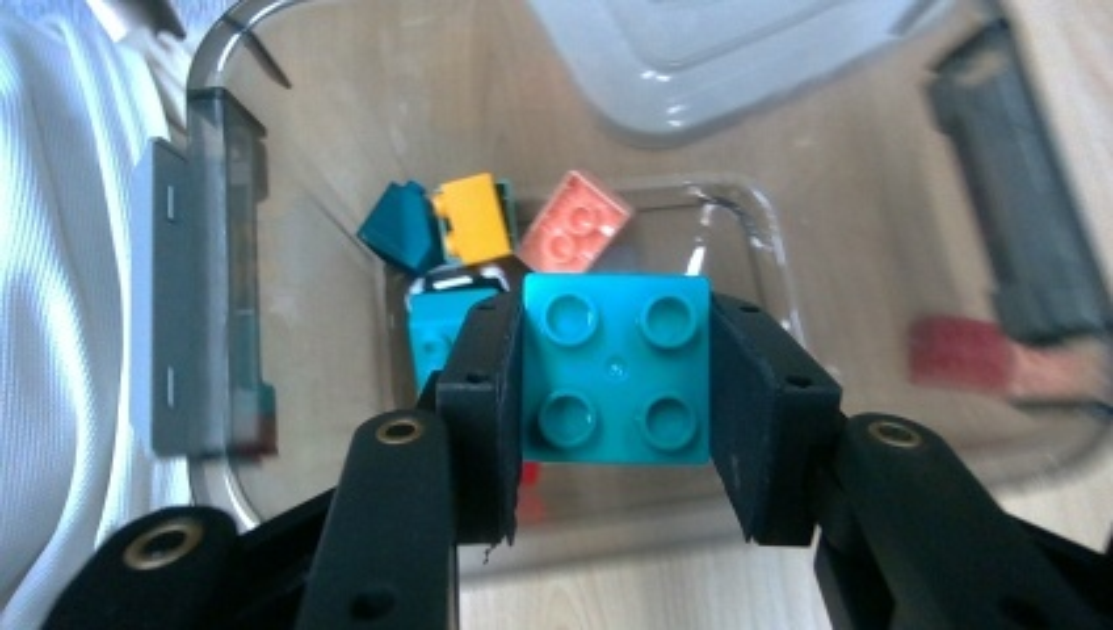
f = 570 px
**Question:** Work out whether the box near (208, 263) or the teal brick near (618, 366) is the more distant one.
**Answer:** the box

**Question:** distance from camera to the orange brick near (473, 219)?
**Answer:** 21.7 centimetres

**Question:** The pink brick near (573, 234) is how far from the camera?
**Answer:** 25.7 centimetres

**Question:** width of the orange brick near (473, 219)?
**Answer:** 2.3 centimetres

